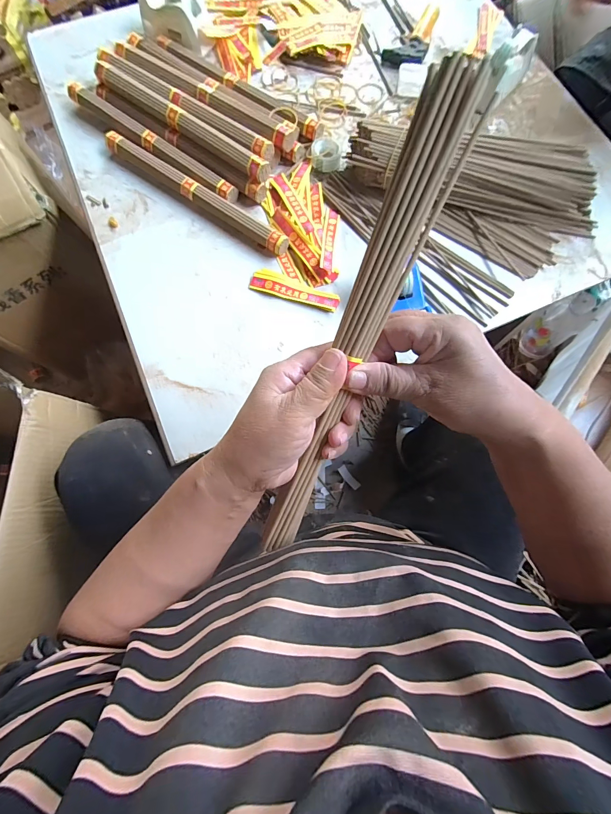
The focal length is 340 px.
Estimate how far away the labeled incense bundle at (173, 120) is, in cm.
49.0
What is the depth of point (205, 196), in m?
0.47
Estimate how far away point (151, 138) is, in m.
0.49
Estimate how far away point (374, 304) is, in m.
0.21
